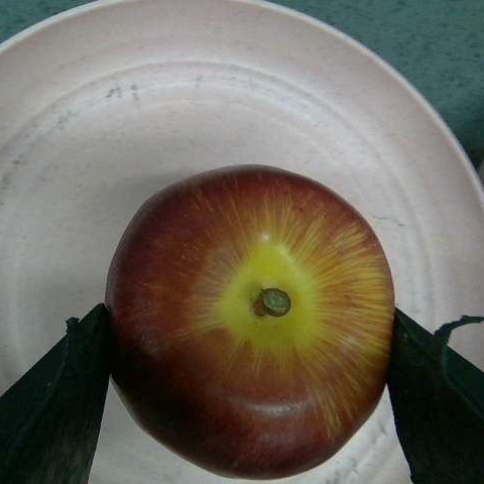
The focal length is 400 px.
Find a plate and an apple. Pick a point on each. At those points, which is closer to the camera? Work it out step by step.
Plate: at (16, 186), depth: about 15.1 cm
Apple: at (249, 294), depth: about 8.7 cm
Depths: 8.7 < 15.1
Answer: apple
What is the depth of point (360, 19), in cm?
20.3
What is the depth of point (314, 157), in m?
0.175
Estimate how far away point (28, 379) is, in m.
0.073
